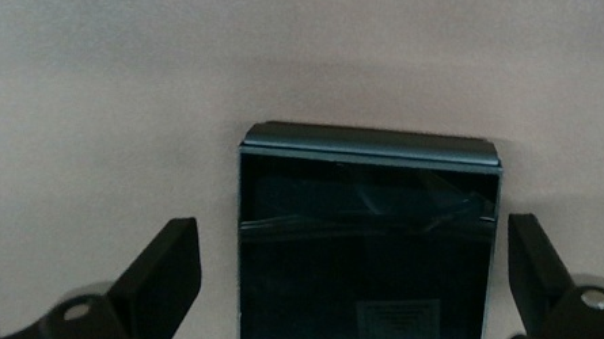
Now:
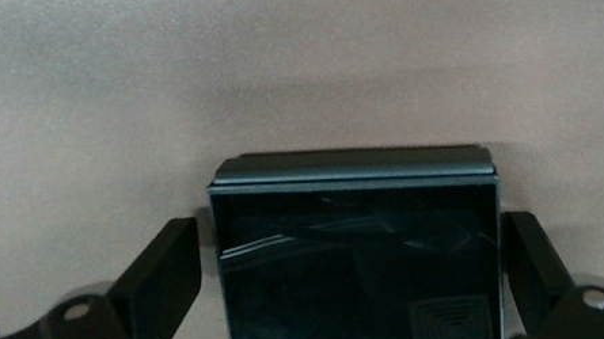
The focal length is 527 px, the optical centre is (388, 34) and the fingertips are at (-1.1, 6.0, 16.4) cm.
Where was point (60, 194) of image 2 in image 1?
[94, 137]
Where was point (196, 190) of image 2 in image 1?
[220, 149]
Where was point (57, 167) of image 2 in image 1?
[95, 112]
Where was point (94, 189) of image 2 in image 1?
[127, 136]
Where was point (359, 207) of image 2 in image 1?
[376, 183]
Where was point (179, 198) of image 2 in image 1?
[204, 154]
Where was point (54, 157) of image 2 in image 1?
[94, 102]
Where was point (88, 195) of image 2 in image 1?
[120, 143]
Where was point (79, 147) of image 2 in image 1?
[118, 95]
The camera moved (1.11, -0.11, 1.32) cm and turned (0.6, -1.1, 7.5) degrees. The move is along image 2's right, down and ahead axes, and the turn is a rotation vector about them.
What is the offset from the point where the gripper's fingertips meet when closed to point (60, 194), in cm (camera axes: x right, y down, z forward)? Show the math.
In image 1: (94, 137)
Lens distortion: small
With the camera's turn undone = (94, 137) rotated by (-0.6, 1.1, -7.5) degrees = (123, 178)
Parallax in x = 123 - 60 = 63 px
Pixels from centre = 123 - 388 = -265 px
Depth = (focal length * move right - pixels from centre * move ahead) / parallax = (527 * 1.11 - (-265) * 1.32) / 63 = (584.97 - (-349.8)) / 63 = 934.77 / 63 = 14.8 cm
Right of the camera = (x - centre x) * depth / focal length = (60 - 388) * 14.8 / 527 = -9.2 cm
Down from the camera = (y - centre y) * depth / focal length = (194 - 34) * 14.8 / 527 = 4.5 cm
Offset = (right, down, depth) - fingertips = (-9.2, 4.5, 14.8) - (-1.1, 6.0, 16.4) = (-8.1, -1.5, -1.6) cm
Between the fingers? no
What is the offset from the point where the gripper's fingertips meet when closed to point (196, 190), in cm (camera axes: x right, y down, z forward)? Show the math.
In image 1: (220, 149)
Lens distortion: small
With the camera's turn undone = (220, 149) rotated by (-0.6, 1.1, -7.5) degrees = (247, 174)
Parallax in x = 247 - 196 = 51 px
Pixels from centre = 247 - 388 = -141 px
Depth = (focal length * move right - pixels from centre * move ahead) / parallax = (527 * 1.11 - (-141) * 1.32) / 51 = (584.97 - (-186.12)) / 51 = 771.09 / 51 = 15.1 cm
Right of the camera = (x - centre x) * depth / focal length = (196 - 388) * 15.1 / 527 = -5.5 cm
Down from the camera = (y - centre y) * depth / focal length = (190 - 34) * 15.1 / 527 = 4.5 cm
Offset = (right, down, depth) - fingertips = (-5.5, 4.5, 15.1) - (-1.1, 6.0, 16.4) = (-4.4, -1.5, -1.3) cm
Between the fingers? maybe
